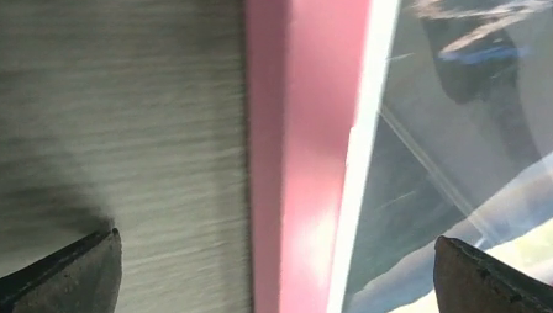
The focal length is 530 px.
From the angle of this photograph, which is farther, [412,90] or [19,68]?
[412,90]

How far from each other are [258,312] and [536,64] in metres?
0.143

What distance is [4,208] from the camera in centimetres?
13.0

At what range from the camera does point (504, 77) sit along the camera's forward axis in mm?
194

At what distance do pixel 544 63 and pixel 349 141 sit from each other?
95 millimetres

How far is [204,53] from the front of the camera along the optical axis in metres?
0.129

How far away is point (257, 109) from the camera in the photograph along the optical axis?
0.143m

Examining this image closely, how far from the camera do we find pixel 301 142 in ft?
0.484

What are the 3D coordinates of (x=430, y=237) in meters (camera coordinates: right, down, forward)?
(0.073, 0.038, 0.249)

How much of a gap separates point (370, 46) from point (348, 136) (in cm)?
2.6

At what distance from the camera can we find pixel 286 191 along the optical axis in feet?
0.512

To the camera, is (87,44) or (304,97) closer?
(87,44)

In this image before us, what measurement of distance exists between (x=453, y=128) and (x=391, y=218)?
0.046 m

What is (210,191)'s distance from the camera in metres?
0.160

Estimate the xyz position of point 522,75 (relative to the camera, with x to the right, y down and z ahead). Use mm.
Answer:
(93, -30, 200)

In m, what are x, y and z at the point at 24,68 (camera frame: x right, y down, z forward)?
(-0.052, -0.018, 0.111)

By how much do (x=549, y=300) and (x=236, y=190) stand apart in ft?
0.313

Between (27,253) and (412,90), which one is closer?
(27,253)

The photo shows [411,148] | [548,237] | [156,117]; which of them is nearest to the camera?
[156,117]

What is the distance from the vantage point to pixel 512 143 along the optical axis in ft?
0.751

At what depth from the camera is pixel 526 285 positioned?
101 mm

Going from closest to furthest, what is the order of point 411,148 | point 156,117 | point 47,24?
point 47,24, point 156,117, point 411,148

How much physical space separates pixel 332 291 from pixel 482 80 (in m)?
0.110
